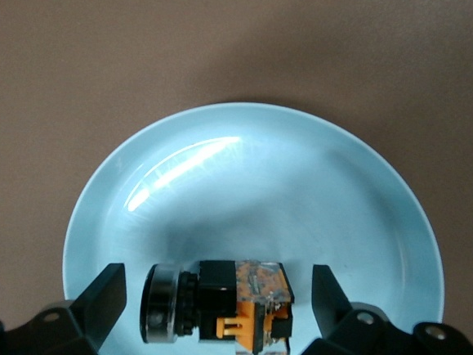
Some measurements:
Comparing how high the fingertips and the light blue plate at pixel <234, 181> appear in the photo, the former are lower.
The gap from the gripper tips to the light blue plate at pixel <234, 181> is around 2 inches.
